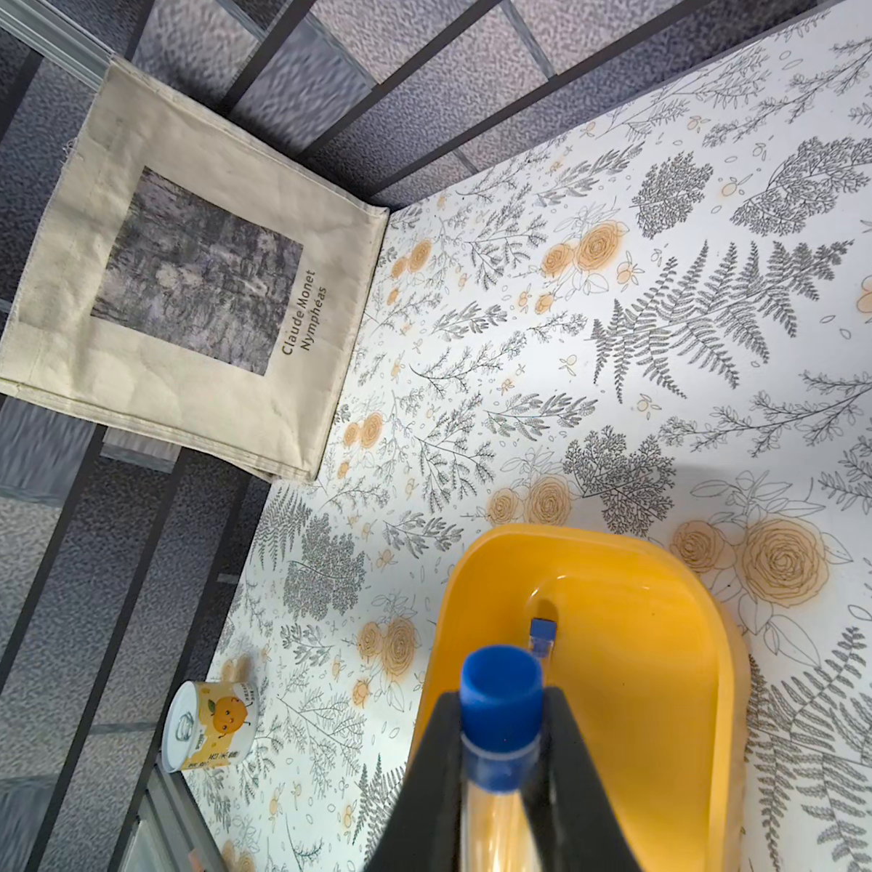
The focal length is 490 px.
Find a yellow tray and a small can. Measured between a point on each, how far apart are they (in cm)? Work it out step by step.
Yellow tray: at (649, 664), depth ≈ 26.0 cm
Small can: at (208, 734), depth ≈ 46.6 cm
Offset across the image ≈ 38.7 cm
Depth offset = 46.6 - 26.0 = 20.6 cm
Distance = √(offset across the image² + depth offset²) = √(38.7² + 20.6²) = 43.8 cm
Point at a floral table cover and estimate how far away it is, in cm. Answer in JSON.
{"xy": [658, 349], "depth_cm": 32.0}
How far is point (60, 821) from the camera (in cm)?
57.1
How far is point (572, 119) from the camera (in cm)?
48.0
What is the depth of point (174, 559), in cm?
64.5
